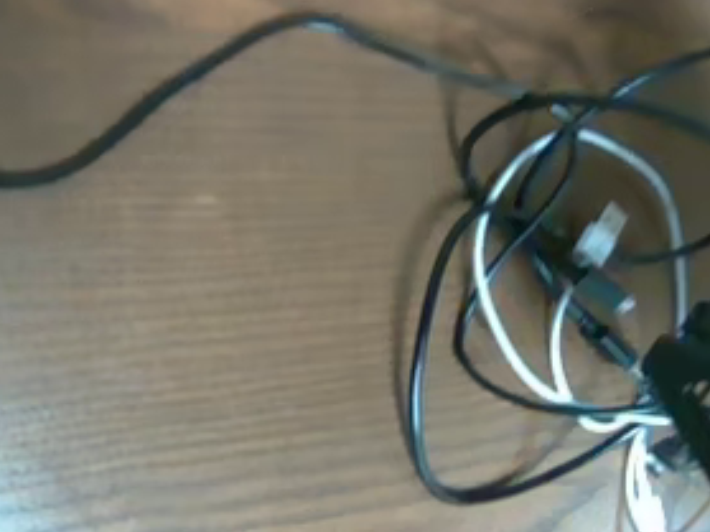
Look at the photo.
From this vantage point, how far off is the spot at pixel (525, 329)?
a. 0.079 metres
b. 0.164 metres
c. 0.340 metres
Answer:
c. 0.340 metres
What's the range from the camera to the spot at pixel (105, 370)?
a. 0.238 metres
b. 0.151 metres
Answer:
a. 0.238 metres
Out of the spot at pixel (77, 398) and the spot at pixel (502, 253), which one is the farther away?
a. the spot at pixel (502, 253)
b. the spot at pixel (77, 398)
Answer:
a. the spot at pixel (502, 253)
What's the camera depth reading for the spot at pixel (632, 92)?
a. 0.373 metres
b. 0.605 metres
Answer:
a. 0.373 metres
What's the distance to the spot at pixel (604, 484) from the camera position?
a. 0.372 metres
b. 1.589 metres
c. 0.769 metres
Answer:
a. 0.372 metres
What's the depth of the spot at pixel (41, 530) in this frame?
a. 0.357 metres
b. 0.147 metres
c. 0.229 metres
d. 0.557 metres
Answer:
c. 0.229 metres
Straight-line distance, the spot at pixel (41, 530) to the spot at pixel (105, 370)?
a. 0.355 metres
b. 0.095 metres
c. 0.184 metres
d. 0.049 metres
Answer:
d. 0.049 metres
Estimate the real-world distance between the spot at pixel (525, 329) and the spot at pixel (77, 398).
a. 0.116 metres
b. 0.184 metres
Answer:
b. 0.184 metres
